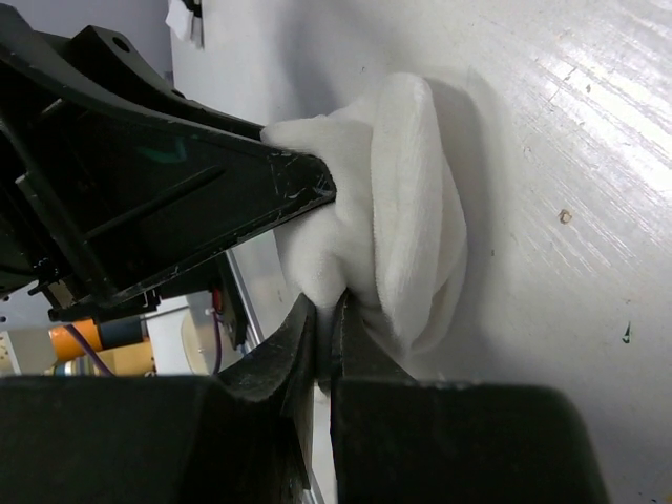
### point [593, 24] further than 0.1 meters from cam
nope

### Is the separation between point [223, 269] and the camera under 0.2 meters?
nope

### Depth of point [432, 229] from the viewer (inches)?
4.2 inches

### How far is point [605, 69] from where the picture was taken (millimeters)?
72 millimeters

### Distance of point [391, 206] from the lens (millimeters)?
117 millimeters

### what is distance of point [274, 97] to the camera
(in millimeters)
218 millimeters

